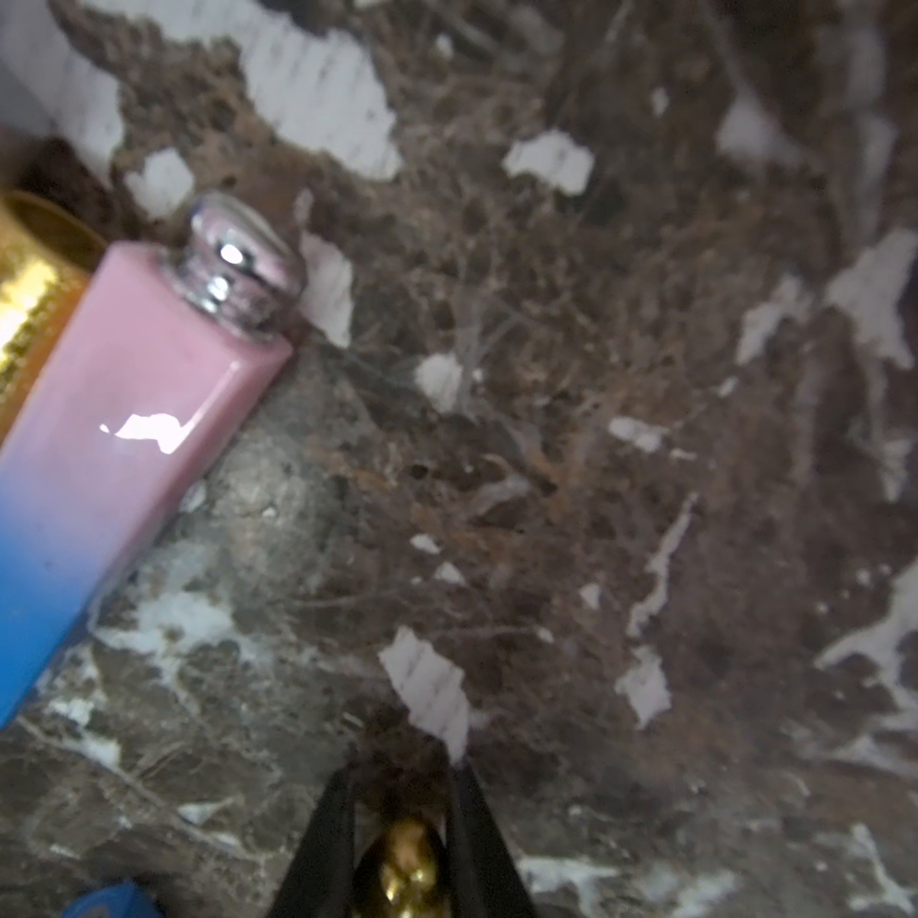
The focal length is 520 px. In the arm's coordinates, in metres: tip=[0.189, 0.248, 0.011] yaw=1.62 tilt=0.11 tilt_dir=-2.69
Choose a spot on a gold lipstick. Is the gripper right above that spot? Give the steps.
Gold lipstick: at (405, 867)
Going straight down, the gripper lands at: (402, 740)
Offset right in the image ~ 0.001 m
Offset up in the image ~ -0.008 m
Image right, in the arm's axes = (cos(yaw), sin(yaw)) = (cos(1.62), sin(1.62)) = (-0.049, 0.999)
Image up, in the arm's axes = (-sin(yaw), cos(yaw)) = (-0.999, -0.049)
Move = offset right * image right + offset up * image up = 0.001 * (-0.049, 0.999) + (-0.008) * (-0.999, -0.049) = (0.008, 0.001) m
New position = tip + move = (0.189, 0.248) + (0.008, 0.001) = (0.197, 0.249) m
Distance to move = sqrt(0.008**2 + 0.001**2) = 0.008 m
Lined up (within 0.02 m)? 0.008 < 0.02, so yes
